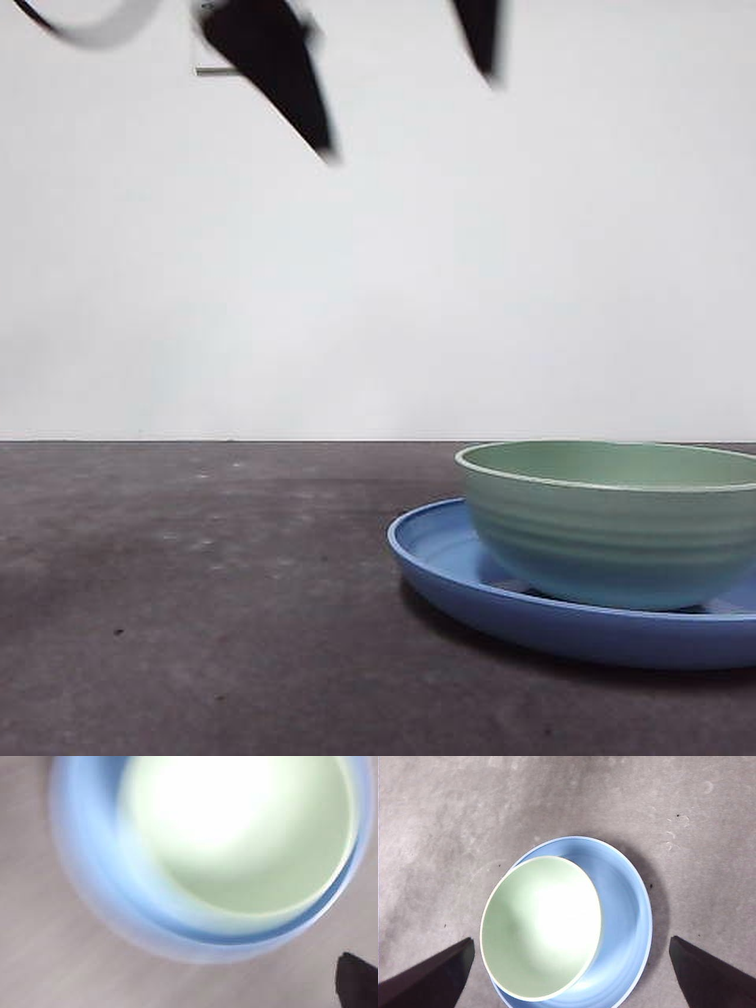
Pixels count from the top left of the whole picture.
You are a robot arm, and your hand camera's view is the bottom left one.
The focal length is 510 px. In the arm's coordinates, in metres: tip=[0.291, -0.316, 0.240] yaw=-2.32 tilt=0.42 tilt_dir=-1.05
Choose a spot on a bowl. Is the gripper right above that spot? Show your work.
Bowl: at (237, 802)
Where the gripper would land: (108, 906)
Offset right in the picture ≈ 0.087 m
Offset up in the picture ≈ 0.070 m
Picture right, in the arm's axes = (cos(yaw), sin(yaw)) = (cos(-2.32), sin(-2.32)) = (-0.681, -0.732)
Picture up, in the arm's axes = (-sin(yaw), cos(yaw)) = (0.732, -0.681)
Move = offset right * picture right + offset up * picture up = 0.087 * (-0.681, -0.732) + 0.070 * (0.732, -0.681) = (-0.008, -0.111) m
New position = tip + move = (0.291, -0.316) + (-0.008, -0.111) = (0.283, -0.427) m
Length of the move = sqrt((-0.008)^2 + (-0.111)^2) = 0.111 m
Lined up (within 0.02 m)? 0.111 >= 0.02, so no
